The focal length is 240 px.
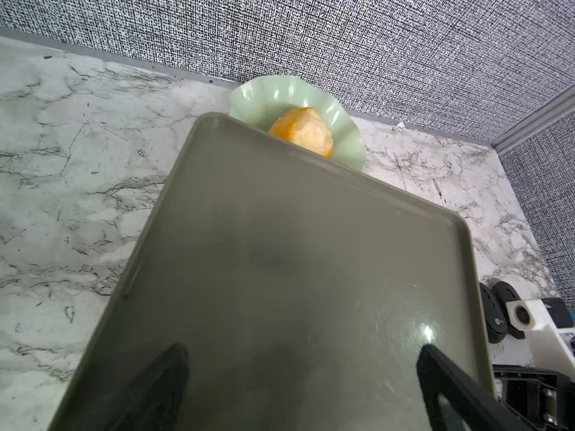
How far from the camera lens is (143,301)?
0.12 meters

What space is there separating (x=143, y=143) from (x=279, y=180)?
270 millimetres

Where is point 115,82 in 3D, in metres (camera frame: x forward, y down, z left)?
(0.353, -0.178, 0.244)

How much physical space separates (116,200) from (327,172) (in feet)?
0.88

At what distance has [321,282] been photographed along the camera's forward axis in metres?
0.14

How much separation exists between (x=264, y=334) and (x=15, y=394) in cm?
25.8

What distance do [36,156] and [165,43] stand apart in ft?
0.77

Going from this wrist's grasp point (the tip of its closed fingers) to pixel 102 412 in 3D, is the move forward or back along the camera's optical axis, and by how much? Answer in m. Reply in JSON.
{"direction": "back", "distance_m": 0.031}

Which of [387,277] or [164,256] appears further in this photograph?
[387,277]

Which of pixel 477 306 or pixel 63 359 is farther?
pixel 63 359

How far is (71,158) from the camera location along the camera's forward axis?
11.77 inches

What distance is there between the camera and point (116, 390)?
0.331ft

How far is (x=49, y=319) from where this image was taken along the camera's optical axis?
242 millimetres

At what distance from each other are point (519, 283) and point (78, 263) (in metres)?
0.76

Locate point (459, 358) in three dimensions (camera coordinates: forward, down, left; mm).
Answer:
(154, 89, -114)

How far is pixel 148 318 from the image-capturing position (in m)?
0.11

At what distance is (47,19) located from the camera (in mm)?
346

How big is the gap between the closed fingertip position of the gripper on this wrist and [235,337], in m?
0.04

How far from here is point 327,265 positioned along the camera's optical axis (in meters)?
0.15

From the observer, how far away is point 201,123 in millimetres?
149

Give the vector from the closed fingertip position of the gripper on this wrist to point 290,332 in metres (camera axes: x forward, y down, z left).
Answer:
(0.038, 0.009, 0.002)

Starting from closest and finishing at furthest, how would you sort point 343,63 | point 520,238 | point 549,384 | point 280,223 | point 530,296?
point 280,223 < point 549,384 < point 343,63 < point 530,296 < point 520,238

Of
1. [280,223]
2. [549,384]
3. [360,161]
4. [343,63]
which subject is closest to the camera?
[280,223]

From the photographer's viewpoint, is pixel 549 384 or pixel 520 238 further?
pixel 520 238

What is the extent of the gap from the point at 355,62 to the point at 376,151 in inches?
6.40

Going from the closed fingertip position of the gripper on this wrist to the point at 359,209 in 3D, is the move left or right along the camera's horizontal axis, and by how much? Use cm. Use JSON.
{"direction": "right", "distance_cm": 4.7}

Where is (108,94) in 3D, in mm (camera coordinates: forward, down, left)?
(343, -157, 246)
